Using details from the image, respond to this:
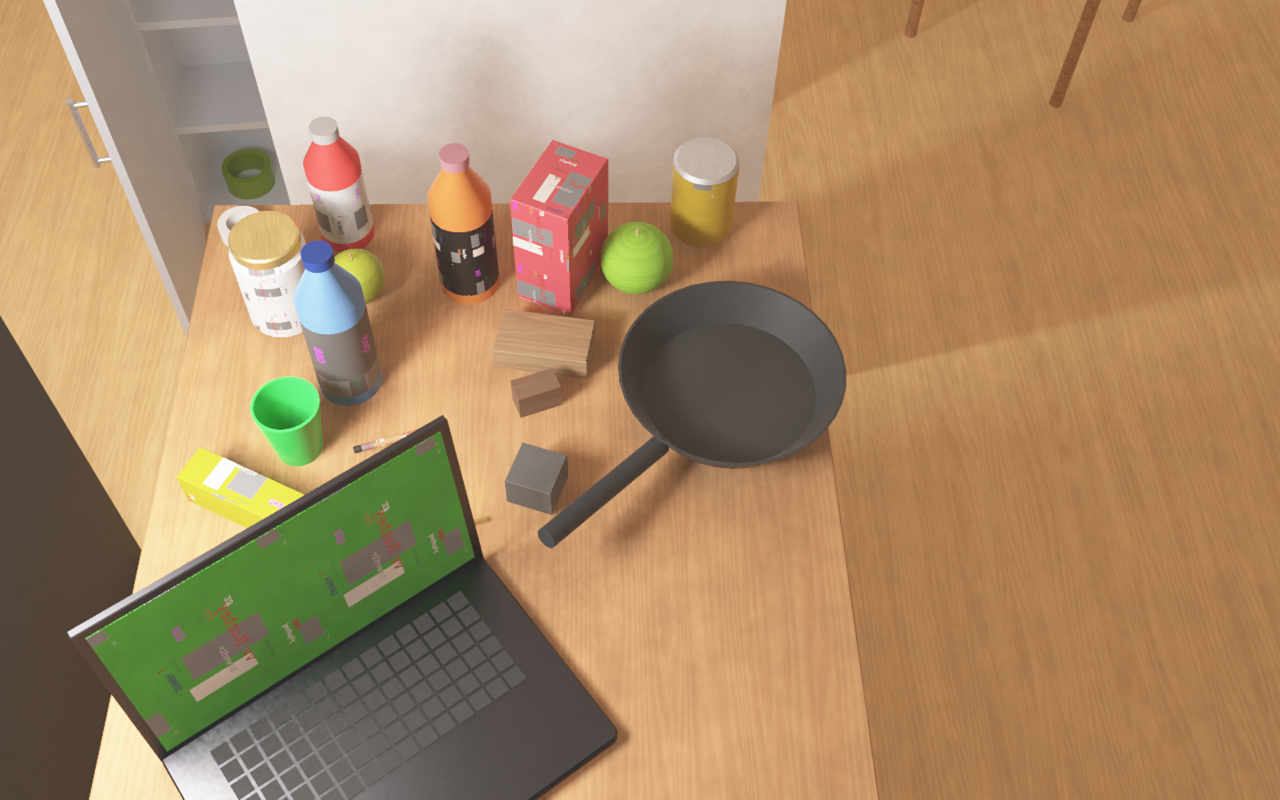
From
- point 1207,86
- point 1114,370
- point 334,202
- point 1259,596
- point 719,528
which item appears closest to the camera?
point 719,528

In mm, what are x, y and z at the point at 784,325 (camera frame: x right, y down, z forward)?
(159, -82, 1442)

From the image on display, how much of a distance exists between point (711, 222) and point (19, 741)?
1163 mm

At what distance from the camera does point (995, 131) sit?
2905 mm

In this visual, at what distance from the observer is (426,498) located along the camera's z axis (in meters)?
1.167

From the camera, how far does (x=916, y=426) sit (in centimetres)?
244.6

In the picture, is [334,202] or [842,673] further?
[334,202]

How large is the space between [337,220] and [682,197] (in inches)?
15.26

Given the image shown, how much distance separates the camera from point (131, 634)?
1.036 meters

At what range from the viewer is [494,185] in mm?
1975

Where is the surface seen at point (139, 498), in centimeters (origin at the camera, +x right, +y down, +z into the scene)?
(-88.6, 17.4, 231.9)

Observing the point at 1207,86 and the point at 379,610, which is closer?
the point at 379,610

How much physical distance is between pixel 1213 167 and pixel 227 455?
2.322m

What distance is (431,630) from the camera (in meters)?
1.231

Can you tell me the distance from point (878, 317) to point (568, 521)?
1.488m

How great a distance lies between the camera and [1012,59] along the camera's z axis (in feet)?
9.988

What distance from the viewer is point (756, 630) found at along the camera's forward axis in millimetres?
1252
